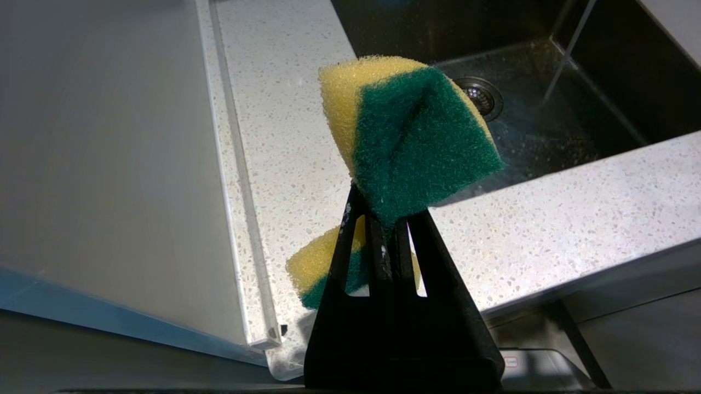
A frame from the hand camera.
**Work out which of the surface at [462, 74] and the surface at [336, 58] is closer to the camera.**
The surface at [336, 58]

**I'd like the distance from the camera to the surface at [291, 313].**
28.9 cm

**How far away from the viewer does the surface at [297, 354] sit?**
27.3 cm

**Which is nearest the camera out of the surface at [334, 164] and the surface at [295, 344]?**
The surface at [295, 344]

